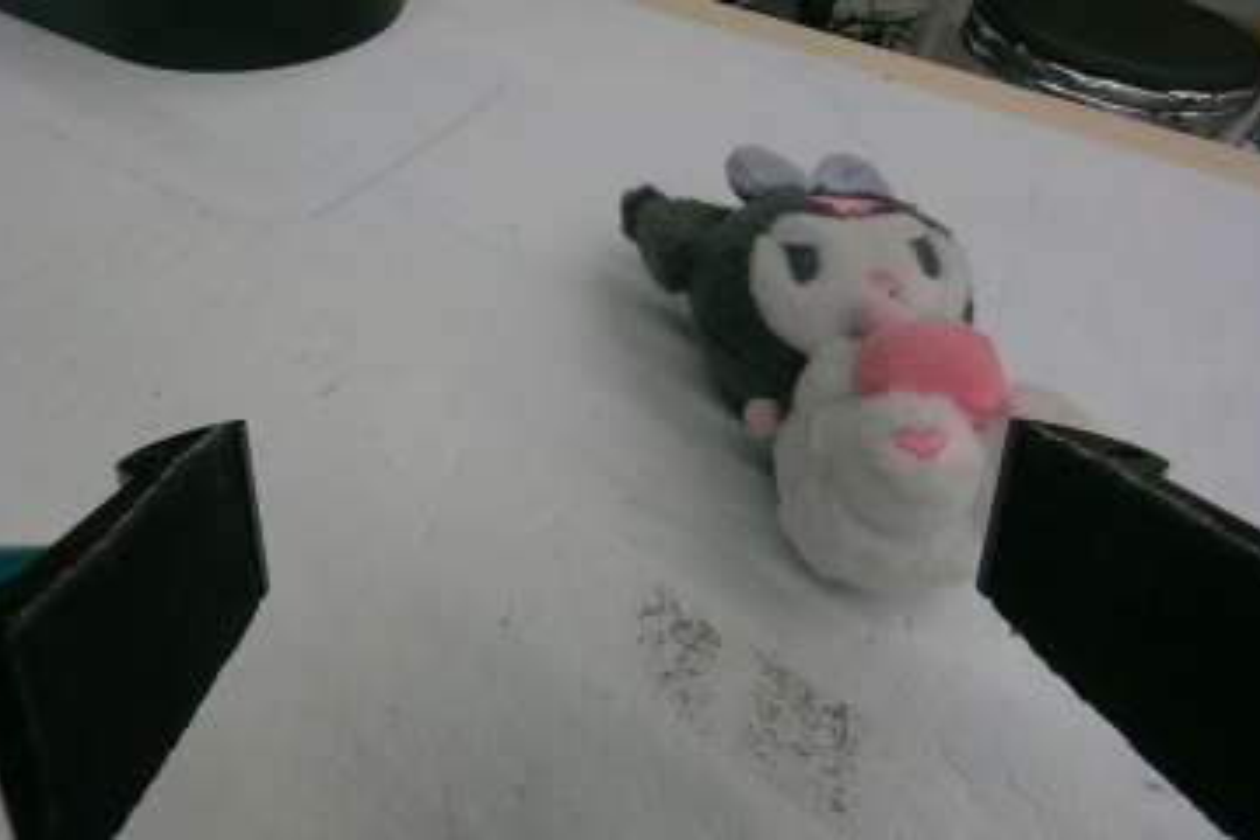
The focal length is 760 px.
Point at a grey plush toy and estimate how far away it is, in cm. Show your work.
Position in the image: (824, 253)
Edges: (693, 316), (893, 201)
Apparent span = √((893 - 693)² + (316 - 201)²) = 231 px
Physical span ≈ 5.3 cm
Distance = focal length × physical span / apparent span = 760 × 5.3 / 231 = 17.4 cm
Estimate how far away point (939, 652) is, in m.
0.159
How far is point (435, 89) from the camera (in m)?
0.310
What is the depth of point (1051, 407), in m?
0.136
